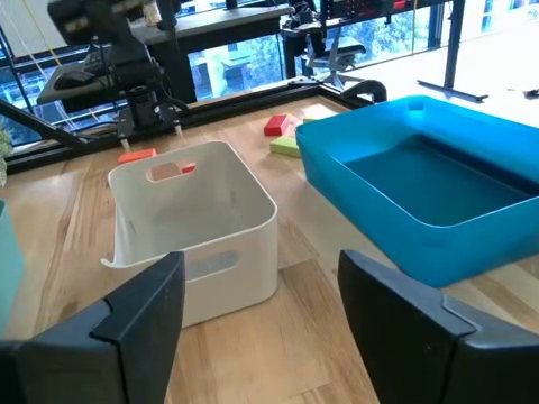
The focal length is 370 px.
The blue bin located at (453, 181), left of the hand or right of it?

right

In gripper-forward terms, how far away is the blue bin located at (453, 181) from the tips? (in m)

0.304

